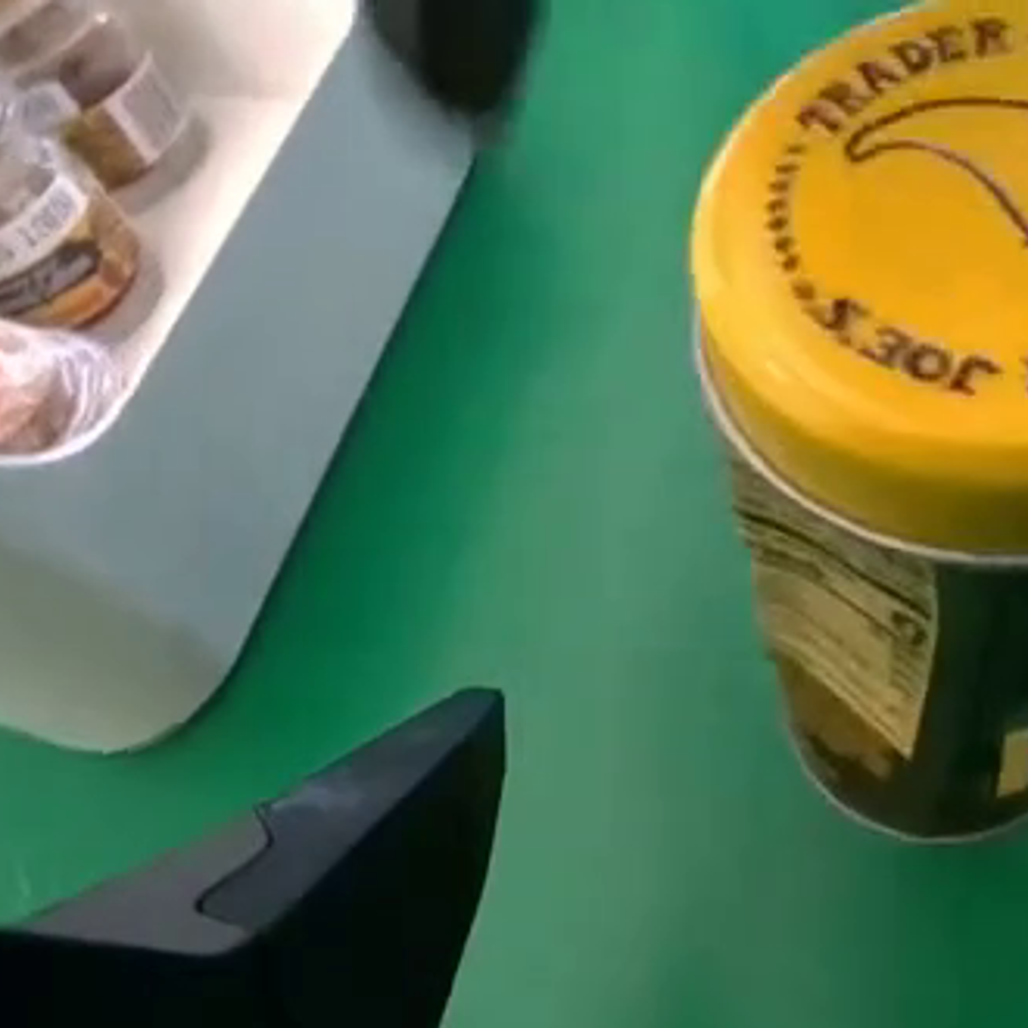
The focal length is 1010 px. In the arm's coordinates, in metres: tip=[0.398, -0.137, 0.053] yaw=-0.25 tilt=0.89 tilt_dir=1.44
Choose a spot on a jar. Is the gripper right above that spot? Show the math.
Jar: at (1017, 409)
Going straight down, the gripper lands at: (781, 877)
Offset right in the image ≈ 0.021 m
Offset up in the image ≈ 0.002 m
Image right, in the arm's axes = (cos(yaw), sin(yaw)) = (cos(-0.25), sin(-0.25)) = (0.969, -0.247)
Image up, in the arm's axes = (-sin(yaw), cos(yaw)) = (0.247, 0.969)
Move = offset right · image right + offset up · image up = 0.021 · (0.969, -0.247) + 0.002 · (0.247, 0.969) = (0.021, -0.003) m
Goal = tip + move = (0.398, -0.137) + (0.021, -0.003) = (0.419, -0.140) m
Distance to move = √(0.021² + (-0.003)²) = 0.021 m
Lined up (within 0.02 m)? 0.021 ≥ 0.02, so no
